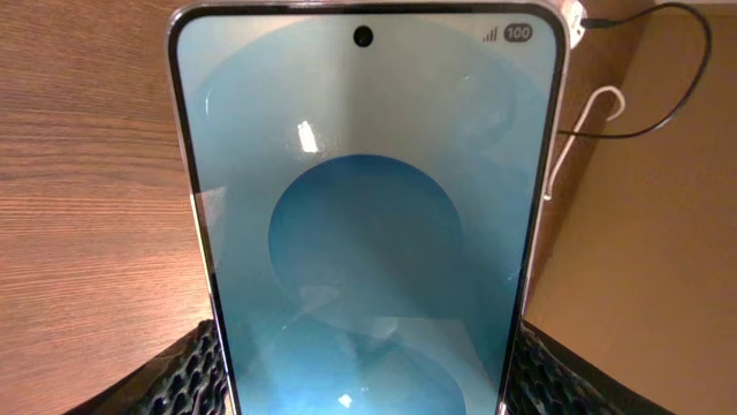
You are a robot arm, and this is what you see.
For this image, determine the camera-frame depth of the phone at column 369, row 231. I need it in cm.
8 cm
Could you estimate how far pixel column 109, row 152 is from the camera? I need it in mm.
224 mm
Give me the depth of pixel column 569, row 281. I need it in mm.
851 mm
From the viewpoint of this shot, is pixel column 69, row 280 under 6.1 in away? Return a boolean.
False
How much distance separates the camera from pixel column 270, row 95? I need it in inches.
3 in
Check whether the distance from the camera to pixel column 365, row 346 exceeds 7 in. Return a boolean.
False
